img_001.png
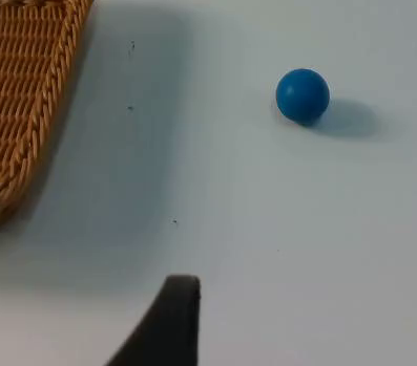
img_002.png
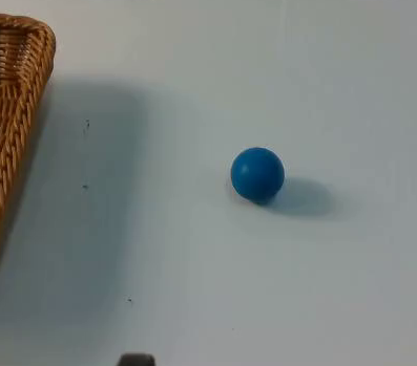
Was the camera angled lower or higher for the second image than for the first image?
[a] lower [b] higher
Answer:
b
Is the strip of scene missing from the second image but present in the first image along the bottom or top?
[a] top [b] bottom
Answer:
b
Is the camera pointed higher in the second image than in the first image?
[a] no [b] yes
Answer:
b
